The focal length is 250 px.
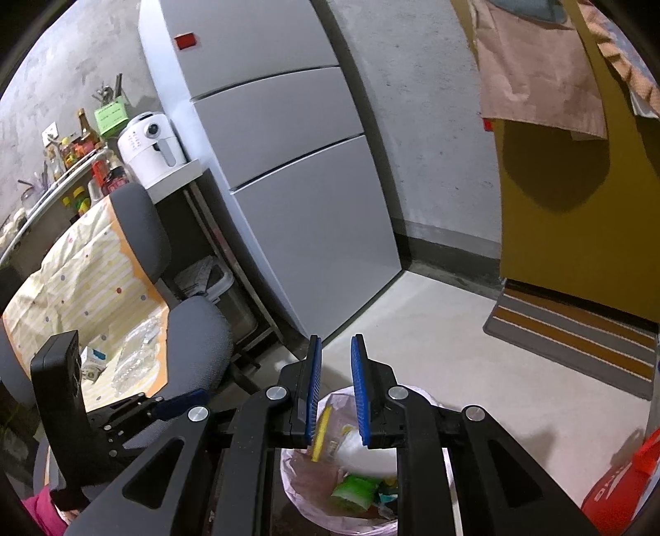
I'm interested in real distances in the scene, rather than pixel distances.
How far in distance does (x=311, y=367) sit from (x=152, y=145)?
96.2 cm

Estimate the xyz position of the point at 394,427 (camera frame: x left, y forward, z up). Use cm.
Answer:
(-1.8, 6.6, -4.4)

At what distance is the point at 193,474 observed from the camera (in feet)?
0.138

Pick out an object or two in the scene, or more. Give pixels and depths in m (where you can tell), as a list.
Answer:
- clear plastic container [135, 355]
- yellow striped sheet [82, 280]
- chair [198, 330]: 0.386 m
- small carton [93, 358]
- grey refrigerator [289, 164]: 0.648 m
- white appliance [148, 149]: 0.623 m

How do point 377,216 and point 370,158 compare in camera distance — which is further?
point 377,216

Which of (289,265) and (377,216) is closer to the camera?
(289,265)

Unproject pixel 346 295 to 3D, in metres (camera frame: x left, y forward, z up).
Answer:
(-0.050, 0.919, -0.053)

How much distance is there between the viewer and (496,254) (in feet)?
2.526

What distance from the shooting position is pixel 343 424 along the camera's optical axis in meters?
0.421

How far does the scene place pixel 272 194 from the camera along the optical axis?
2.103ft

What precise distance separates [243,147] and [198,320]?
435 mm

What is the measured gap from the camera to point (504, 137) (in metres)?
0.458

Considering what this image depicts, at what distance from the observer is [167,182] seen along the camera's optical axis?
0.568 m

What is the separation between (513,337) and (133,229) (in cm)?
112.0

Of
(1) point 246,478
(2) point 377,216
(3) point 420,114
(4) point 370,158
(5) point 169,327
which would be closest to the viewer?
(1) point 246,478

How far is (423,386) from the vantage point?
657 millimetres

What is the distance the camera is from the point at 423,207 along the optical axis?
91.1cm

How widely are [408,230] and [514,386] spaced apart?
0.744 meters
